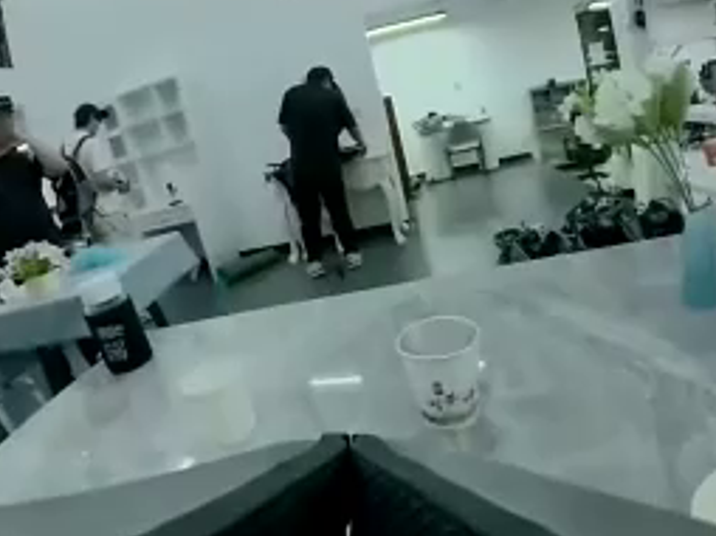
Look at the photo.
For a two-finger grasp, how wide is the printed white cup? Roughly 0.067 metres
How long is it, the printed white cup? Roughly 0.096 metres
